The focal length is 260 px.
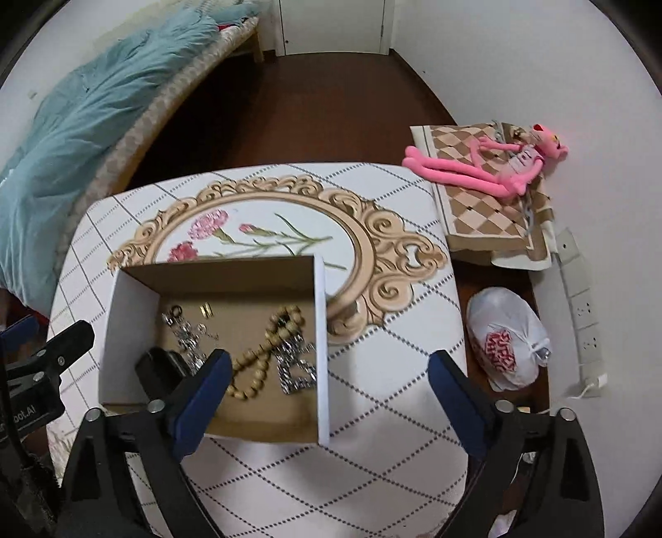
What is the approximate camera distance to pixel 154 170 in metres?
0.923

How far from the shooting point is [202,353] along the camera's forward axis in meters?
0.206

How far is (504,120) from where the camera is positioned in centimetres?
59.0

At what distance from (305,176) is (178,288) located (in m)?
0.188

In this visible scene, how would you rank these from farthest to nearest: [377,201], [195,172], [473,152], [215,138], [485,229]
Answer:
[215,138] → [195,172] → [473,152] → [485,229] → [377,201]

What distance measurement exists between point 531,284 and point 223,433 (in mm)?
856

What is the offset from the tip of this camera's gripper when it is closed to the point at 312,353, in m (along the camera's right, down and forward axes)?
(-0.015, 0.023, 0.077)

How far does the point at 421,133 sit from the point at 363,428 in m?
0.813

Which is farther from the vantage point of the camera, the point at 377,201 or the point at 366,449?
the point at 377,201

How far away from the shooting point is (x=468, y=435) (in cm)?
6.8

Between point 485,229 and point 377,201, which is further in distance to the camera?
point 485,229

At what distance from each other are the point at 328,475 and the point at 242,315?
16.2 cm

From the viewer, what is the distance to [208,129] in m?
1.025

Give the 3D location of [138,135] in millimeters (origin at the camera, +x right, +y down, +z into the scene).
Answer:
(-465, -354, 413)

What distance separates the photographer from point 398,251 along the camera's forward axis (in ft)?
0.805

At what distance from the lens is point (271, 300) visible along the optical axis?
222 mm

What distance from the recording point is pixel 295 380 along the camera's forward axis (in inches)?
7.77

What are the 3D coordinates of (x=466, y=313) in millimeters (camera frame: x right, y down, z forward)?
(396, 93, 661)

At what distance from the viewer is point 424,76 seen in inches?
43.01

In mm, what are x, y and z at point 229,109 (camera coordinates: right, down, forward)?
(-551, -947, 1097)

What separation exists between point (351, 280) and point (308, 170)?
0.151 meters

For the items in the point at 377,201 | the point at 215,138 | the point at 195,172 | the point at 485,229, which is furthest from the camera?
the point at 215,138

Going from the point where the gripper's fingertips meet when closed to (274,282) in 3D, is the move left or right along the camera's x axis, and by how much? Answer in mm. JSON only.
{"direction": "left", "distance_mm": 45}

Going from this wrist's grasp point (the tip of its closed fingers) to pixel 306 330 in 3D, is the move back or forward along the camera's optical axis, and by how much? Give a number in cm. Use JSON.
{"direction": "forward", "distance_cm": 8.3}

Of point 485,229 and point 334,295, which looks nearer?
point 334,295

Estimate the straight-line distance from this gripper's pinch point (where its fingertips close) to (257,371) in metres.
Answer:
0.096

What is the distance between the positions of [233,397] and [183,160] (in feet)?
3.786
